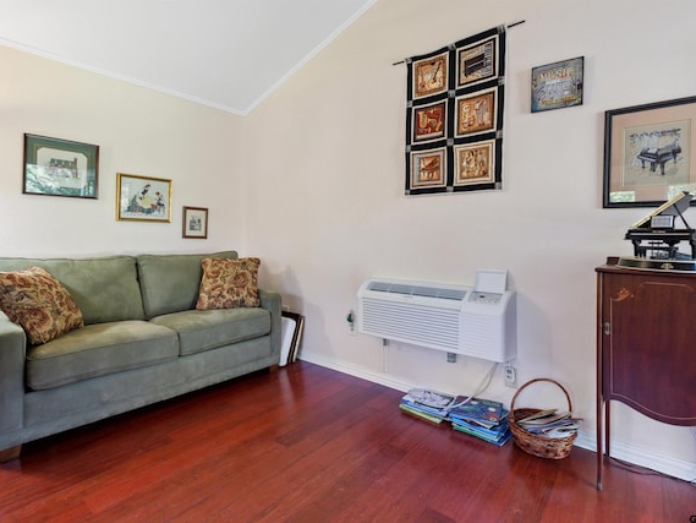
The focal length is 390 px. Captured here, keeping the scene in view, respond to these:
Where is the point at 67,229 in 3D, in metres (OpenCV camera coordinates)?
(-2.07, -0.23, 2.83)

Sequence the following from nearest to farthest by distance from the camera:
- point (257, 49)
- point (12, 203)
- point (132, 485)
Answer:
point (132, 485) < point (12, 203) < point (257, 49)

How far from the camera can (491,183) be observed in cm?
239

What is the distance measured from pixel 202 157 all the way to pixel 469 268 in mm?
2638

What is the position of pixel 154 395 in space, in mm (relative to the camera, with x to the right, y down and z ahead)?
(-1188, 819, 2362)

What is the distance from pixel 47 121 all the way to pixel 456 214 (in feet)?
9.59

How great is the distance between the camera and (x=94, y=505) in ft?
5.14

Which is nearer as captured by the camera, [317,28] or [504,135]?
[504,135]

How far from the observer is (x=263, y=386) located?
285cm

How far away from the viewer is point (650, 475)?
1864 millimetres

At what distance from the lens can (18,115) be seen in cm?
258

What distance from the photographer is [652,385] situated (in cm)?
164

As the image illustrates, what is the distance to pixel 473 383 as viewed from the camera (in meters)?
2.51

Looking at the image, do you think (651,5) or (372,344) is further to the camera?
(372,344)

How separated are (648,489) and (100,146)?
3.95 meters

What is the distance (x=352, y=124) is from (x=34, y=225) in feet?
7.89

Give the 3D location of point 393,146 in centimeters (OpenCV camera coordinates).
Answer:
(33, -83, 283)

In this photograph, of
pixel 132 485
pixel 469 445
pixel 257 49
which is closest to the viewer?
pixel 132 485

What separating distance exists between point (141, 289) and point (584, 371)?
2967 millimetres

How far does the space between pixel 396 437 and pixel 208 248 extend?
2516 mm

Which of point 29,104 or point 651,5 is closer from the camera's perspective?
point 651,5

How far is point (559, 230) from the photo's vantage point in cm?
217

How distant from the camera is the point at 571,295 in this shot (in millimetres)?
2141
